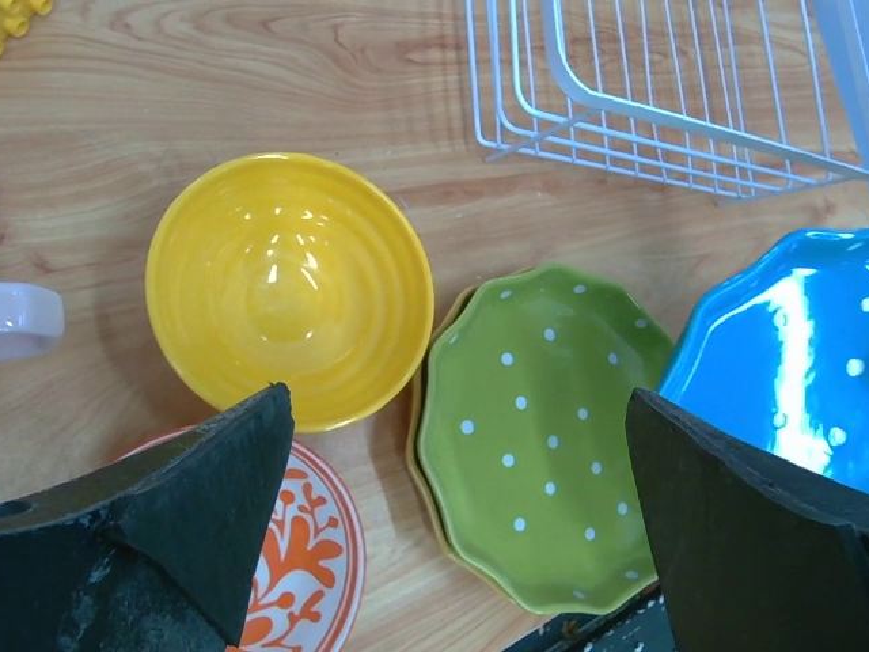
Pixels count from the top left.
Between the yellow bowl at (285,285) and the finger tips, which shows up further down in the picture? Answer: In the picture, the finger tips appear further down.
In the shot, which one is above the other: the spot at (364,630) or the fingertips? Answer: In the shot, the fingertips are above the spot at (364,630).
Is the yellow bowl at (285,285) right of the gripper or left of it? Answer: Going by the photo, left.
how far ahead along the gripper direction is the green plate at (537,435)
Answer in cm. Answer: Estimated 8.4 cm.
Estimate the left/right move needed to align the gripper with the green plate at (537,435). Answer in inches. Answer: Looks like 1.7 in to the right.
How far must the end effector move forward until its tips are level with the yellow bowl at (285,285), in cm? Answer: I'd say 11.4 cm.
